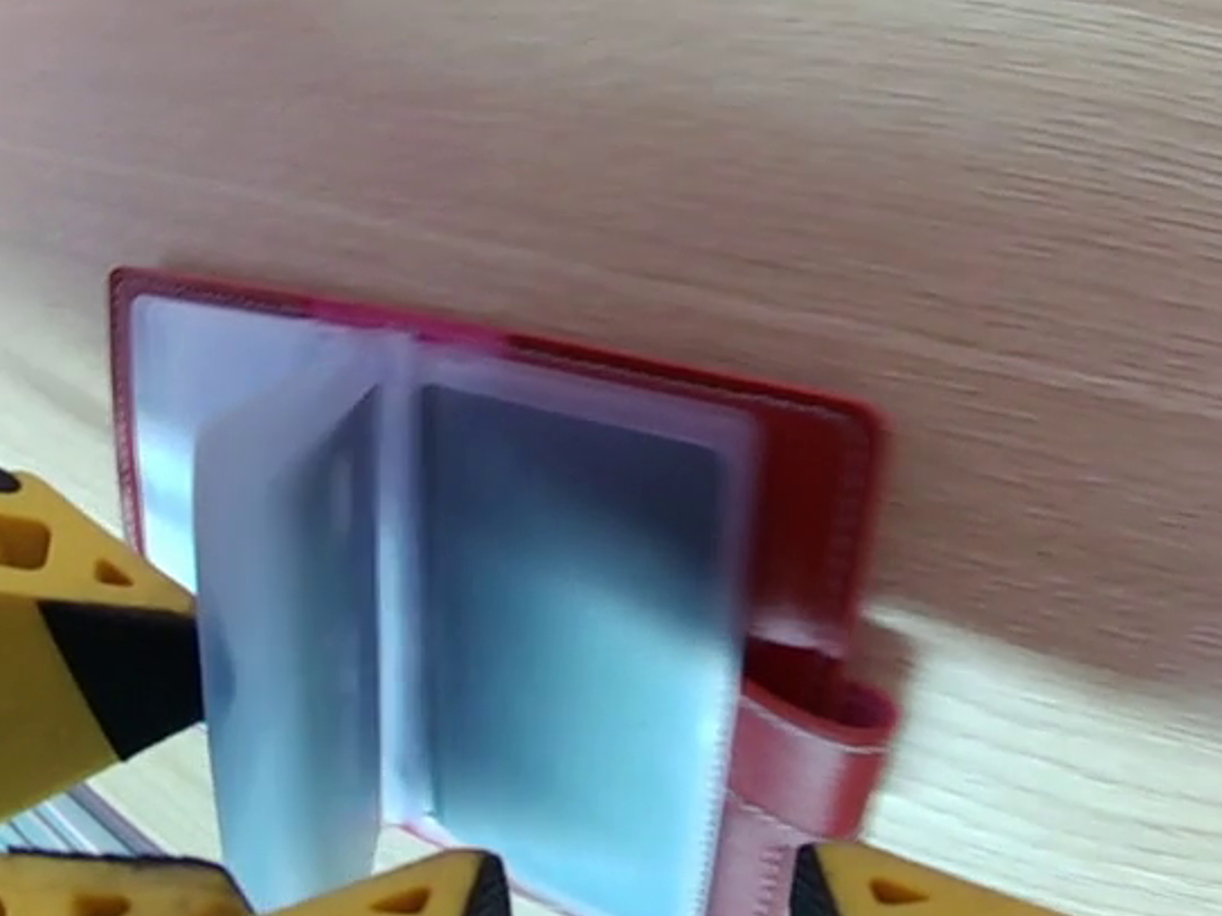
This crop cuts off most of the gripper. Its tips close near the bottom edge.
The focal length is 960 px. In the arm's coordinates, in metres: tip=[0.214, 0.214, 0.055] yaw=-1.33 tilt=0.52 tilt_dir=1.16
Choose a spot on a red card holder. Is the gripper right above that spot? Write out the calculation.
Red card holder: pixel (815, 728)
Where the gripper would land: (771, 735)
Gap right in the image ≈ 0.006 m
Gap up in the image ≈ 0.003 m
Image right, in the arm's axes = (cos(yaw), sin(yaw)) = (cos(-1.33), sin(-1.33)) = (0.238, -0.971)
Image up, in the arm's axes = (-sin(yaw), cos(yaw)) = (0.971, 0.238)
Move = gap right · image right + gap up · image up = 0.006 · (0.238, -0.971) + 0.003 · (0.971, 0.238) = (0.004, -0.005) m
Target = tip + move = (0.214, 0.214) + (0.004, -0.005) = (0.218, 0.209) m
Distance to move = √(0.004² + (-0.005)²) = 0.006 m
Lined up (within 0.02 m)? 0.006 < 0.02, so yes
